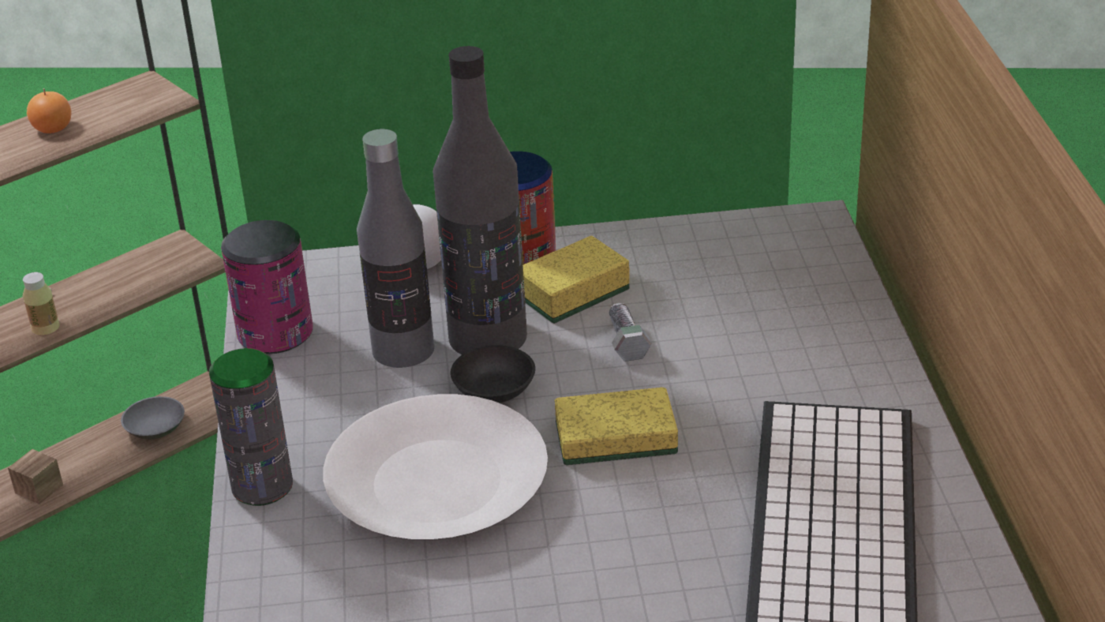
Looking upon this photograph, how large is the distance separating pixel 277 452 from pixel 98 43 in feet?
9.352

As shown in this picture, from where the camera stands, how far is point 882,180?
5.785 ft

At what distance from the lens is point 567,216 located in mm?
2166

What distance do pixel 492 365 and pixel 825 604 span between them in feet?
1.397

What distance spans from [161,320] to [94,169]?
62.6cm

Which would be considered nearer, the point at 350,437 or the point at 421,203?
the point at 350,437

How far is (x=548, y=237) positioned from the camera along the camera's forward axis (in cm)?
174.4

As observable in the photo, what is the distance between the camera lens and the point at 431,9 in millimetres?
1988

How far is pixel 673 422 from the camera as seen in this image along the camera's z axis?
1.515 meters

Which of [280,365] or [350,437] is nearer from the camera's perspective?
[350,437]

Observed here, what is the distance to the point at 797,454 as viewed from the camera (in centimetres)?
148.7

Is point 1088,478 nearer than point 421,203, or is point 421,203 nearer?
point 1088,478

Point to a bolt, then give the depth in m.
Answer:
(628, 335), 1.617 m

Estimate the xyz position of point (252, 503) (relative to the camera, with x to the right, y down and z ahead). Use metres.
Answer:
(-0.255, 0.163, 1.480)

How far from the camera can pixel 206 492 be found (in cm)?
283.5

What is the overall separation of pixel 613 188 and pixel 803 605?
90.2cm

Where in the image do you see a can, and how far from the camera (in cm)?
(251, 426), 143.3 cm

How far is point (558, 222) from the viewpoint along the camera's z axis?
2.169m

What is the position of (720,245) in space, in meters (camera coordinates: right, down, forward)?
(0.173, -0.067, 1.791)
